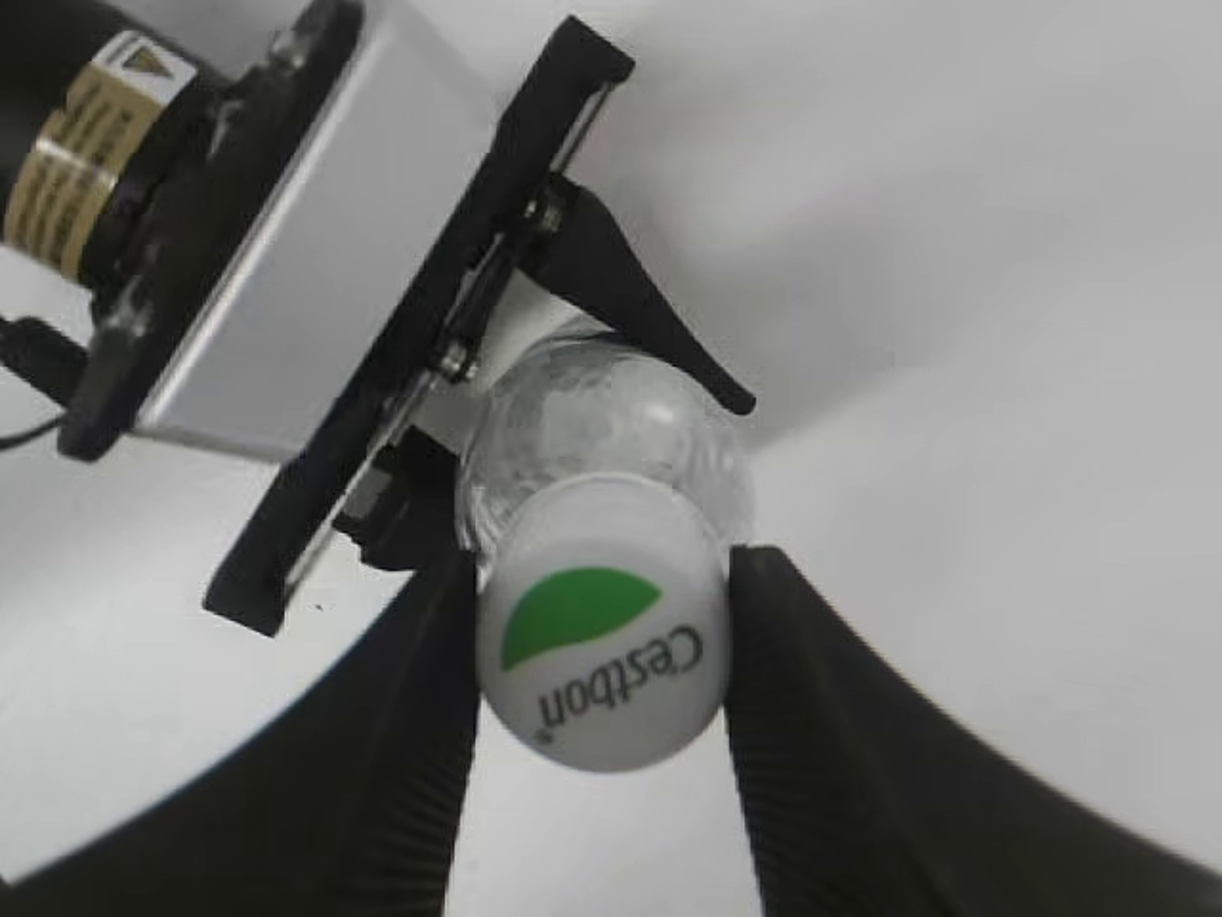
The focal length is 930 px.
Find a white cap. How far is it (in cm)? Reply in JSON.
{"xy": [604, 610], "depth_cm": 10.7}
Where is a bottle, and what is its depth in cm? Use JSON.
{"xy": [604, 482], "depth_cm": 11.9}
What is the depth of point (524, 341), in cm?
27.9
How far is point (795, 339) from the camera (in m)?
0.283
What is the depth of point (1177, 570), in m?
0.295
